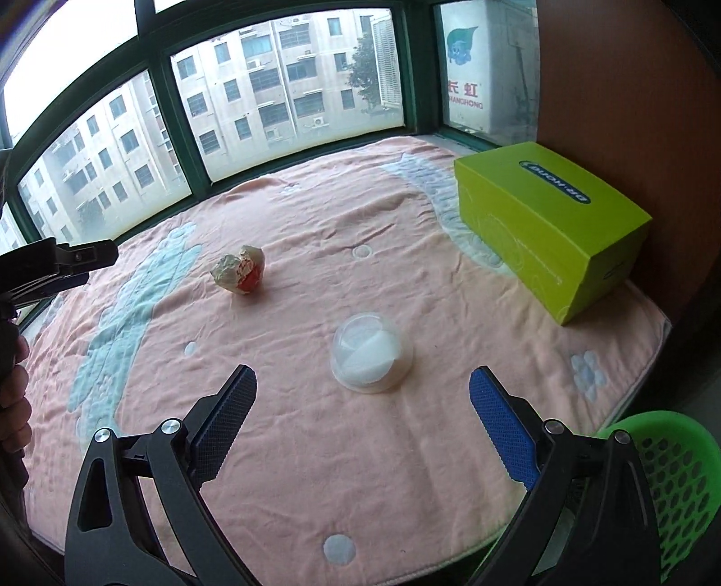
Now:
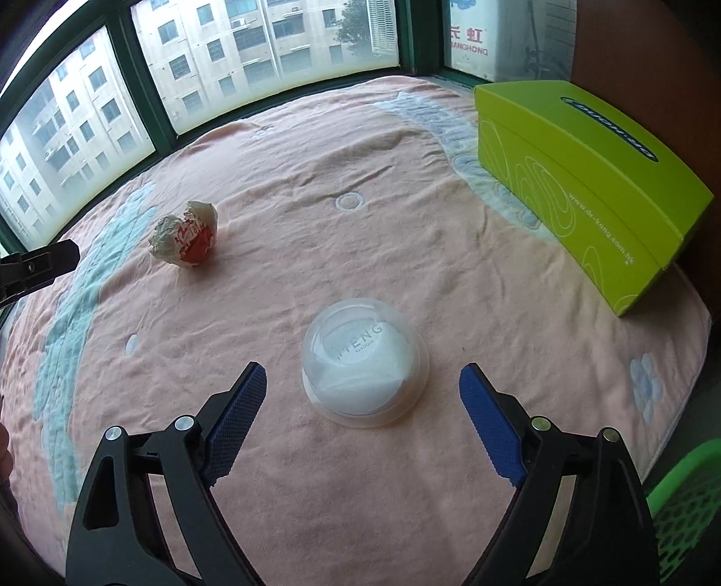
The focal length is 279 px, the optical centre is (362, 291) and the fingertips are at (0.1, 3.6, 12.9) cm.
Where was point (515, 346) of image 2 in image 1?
[473, 345]
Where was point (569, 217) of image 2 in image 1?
[519, 256]
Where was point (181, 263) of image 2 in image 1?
[236, 290]
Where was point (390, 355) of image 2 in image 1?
[387, 347]
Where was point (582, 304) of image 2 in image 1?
[528, 317]
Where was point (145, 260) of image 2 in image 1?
[199, 287]
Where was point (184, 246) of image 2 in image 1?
[242, 278]
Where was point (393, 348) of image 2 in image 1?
[389, 343]
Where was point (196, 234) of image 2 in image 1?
[250, 270]
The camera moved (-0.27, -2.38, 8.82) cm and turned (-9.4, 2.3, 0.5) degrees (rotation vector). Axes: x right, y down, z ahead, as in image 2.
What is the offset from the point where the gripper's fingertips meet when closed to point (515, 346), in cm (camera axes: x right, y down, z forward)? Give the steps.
Same point in image 1: (473, 345)
Lens distortion: too large to triangulate
Depth by eye ≈ 13.9 cm
Right of the camera ≈ 8.7 cm
Down from the camera ≈ 3.2 cm
From the fingertips = (right, down, depth) - fingertips = (8.7, 3.2, 13.9) - (0.1, 3.6, 12.9) = (8.6, -0.4, 1.0) cm
Between the fingers? no
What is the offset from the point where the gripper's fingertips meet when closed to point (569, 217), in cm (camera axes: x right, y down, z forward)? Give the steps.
Same point in image 1: (519, 256)
Lens distortion: too large to triangulate
Depth by eye ≈ 15.6 cm
Right of the camera ≈ 15.0 cm
Down from the camera ≈ -5.3 cm
From the fingertips = (right, down, depth) - fingertips = (15.0, -5.3, 15.6) - (0.1, 3.6, 12.9) = (14.9, -8.9, 2.7) cm
Between the fingers? no
